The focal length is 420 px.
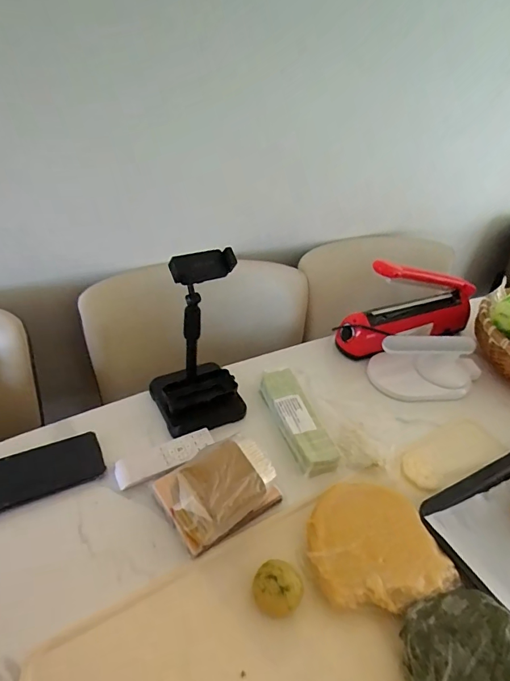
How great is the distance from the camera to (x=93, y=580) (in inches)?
18.11

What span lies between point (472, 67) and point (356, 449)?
894 mm

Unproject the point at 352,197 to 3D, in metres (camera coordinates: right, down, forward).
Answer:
(0.249, -0.366, 1.070)

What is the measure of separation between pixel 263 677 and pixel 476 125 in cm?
123.2

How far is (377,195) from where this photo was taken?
1107 mm

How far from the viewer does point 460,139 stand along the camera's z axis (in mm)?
1085

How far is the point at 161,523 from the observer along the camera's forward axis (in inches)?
20.01

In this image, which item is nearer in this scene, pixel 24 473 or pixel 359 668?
pixel 359 668

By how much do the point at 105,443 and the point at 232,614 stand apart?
273 millimetres

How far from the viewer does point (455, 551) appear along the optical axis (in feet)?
1.647

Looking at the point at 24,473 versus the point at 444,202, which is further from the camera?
the point at 444,202

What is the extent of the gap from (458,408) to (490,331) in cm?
15.8

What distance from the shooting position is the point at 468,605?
42.7 cm

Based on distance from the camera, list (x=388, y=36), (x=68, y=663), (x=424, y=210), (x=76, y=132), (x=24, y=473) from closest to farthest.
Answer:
(x=76, y=132) < (x=68, y=663) < (x=24, y=473) < (x=388, y=36) < (x=424, y=210)

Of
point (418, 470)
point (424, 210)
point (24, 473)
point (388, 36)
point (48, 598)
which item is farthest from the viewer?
point (424, 210)

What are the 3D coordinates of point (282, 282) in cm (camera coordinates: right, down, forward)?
(5.6, -11.6, 84.5)

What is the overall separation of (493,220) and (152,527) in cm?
130.5

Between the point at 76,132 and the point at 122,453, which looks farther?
the point at 122,453

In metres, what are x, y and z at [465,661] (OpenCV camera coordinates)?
(0.190, 0.290, 0.378)

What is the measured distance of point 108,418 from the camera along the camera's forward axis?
61.1 centimetres

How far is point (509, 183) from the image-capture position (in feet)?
4.089

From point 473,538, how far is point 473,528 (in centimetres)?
1.5

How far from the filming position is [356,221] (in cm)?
117.1
